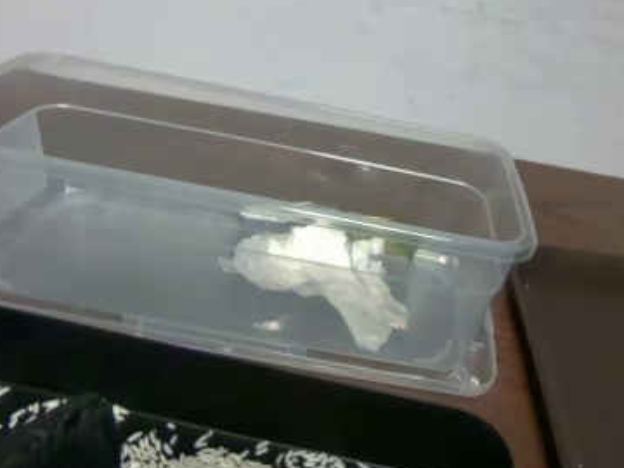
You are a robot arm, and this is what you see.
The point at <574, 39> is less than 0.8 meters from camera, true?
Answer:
yes
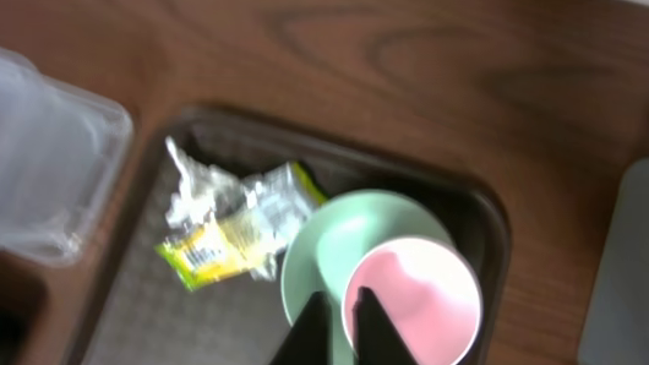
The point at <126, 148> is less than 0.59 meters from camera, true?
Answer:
yes
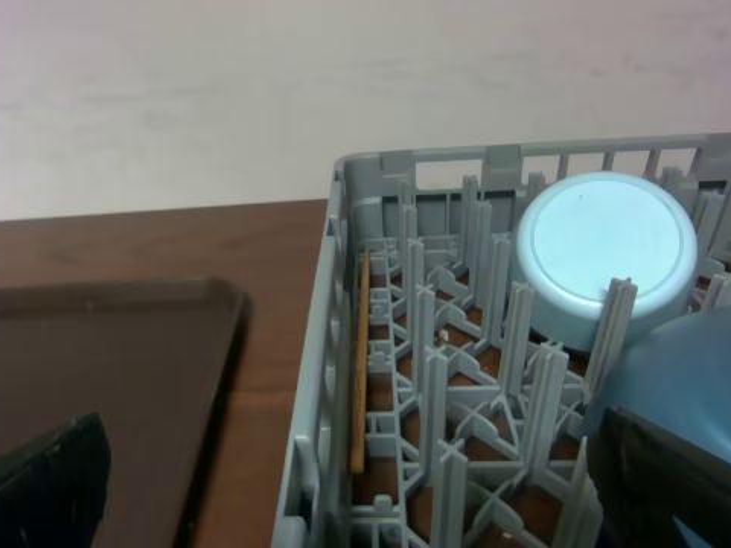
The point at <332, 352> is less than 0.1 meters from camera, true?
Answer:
no
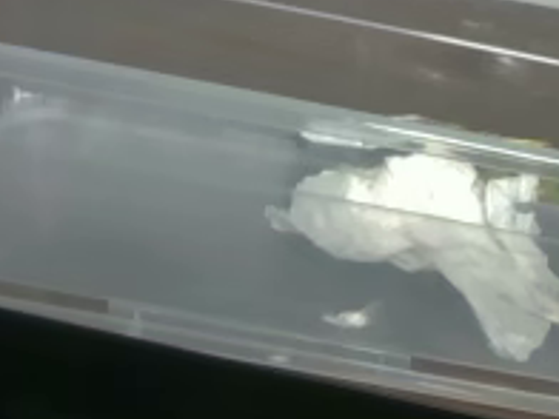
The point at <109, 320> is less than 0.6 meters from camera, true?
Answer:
yes
